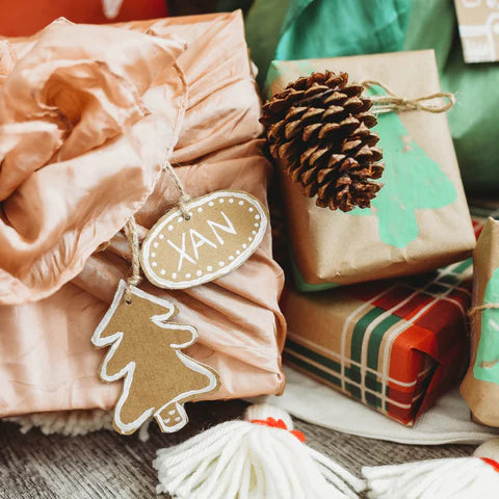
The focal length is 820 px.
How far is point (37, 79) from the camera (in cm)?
40.3
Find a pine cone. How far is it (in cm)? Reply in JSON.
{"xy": [326, 139], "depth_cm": 45.5}
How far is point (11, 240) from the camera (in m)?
0.40
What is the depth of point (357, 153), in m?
0.45
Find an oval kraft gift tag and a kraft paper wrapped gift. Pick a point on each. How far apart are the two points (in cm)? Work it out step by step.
Oval kraft gift tag: at (203, 239), depth: about 46.3 cm
Kraft paper wrapped gift: at (404, 197), depth: about 50.7 cm
Gap across the image: about 12.4 cm
Depth gap = 50.7 - 46.3 = 4.4 cm
Straight-line distance = sqrt(gap across the image^2 + depth gap^2) = sqrt(12.4^2 + 4.4^2) = 13.2 cm
